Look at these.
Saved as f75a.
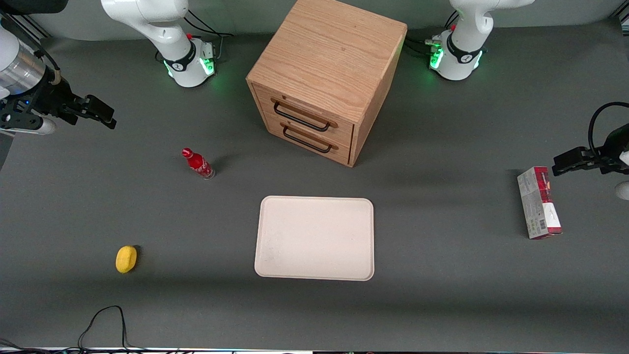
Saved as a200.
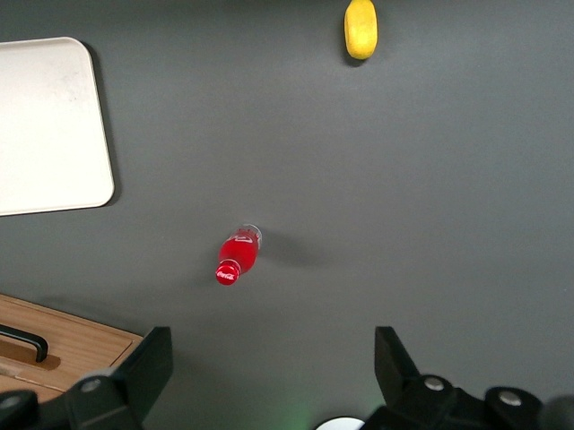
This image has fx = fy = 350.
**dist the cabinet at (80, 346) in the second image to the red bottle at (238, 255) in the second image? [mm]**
approx. 329 millimeters

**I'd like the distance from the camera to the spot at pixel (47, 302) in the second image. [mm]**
approx. 619 millimeters

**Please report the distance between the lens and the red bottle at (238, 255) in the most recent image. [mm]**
approx. 477 millimeters

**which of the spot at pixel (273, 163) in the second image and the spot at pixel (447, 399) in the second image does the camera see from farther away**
the spot at pixel (273, 163) in the second image

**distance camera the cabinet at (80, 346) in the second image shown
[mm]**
approx. 563 millimeters

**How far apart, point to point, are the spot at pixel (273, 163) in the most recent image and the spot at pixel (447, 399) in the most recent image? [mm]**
approx. 517 millimeters

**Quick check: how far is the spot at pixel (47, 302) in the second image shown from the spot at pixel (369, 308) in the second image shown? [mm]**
approx. 583 millimeters

